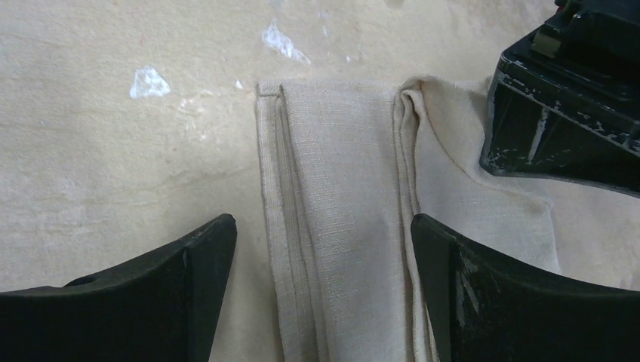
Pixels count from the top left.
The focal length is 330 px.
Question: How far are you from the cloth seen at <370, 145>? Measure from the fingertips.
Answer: 0.05 m

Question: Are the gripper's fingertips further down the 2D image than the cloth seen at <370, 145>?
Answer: yes

